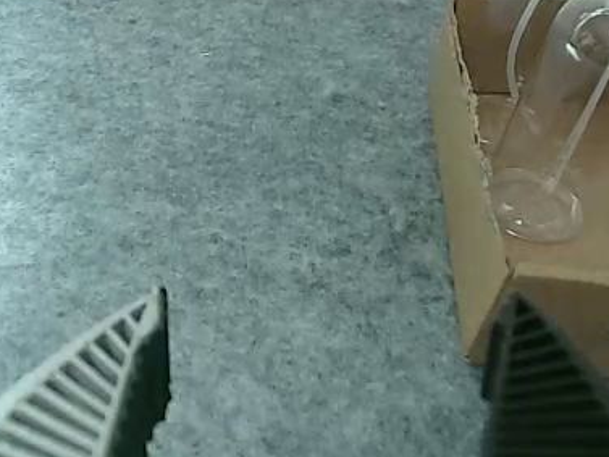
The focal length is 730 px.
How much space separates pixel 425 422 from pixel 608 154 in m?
0.164

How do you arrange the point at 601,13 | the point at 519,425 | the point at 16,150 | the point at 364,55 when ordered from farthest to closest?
the point at 364,55
the point at 16,150
the point at 601,13
the point at 519,425

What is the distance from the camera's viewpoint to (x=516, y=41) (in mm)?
314

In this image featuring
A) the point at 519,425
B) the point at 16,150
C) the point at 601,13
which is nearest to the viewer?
the point at 519,425

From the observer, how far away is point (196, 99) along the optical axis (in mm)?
334

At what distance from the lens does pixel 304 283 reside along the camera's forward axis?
271 mm

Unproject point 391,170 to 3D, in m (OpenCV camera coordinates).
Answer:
(0.037, -0.025, 0.315)

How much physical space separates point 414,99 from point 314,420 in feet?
0.571

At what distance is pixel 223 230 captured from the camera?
0.284 metres

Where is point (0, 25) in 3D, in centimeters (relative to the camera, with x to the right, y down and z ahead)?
(-15.5, -10.4, 35.8)

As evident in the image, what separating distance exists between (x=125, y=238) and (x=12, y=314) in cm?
5.0

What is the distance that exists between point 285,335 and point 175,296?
0.137 ft

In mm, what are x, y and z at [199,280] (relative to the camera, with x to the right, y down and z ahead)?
(-39, 19, 267)

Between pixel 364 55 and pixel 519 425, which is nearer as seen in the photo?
pixel 519 425

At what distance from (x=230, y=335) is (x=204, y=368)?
16 millimetres

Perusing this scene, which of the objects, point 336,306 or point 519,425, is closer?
point 519,425

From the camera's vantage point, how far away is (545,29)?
0.299 meters

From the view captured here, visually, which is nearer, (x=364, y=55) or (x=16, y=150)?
(x=16, y=150)

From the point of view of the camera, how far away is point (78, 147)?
0.306 m

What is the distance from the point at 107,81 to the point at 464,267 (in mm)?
186

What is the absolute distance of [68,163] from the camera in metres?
0.299

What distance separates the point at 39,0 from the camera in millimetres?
375

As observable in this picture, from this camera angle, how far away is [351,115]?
1.106 ft
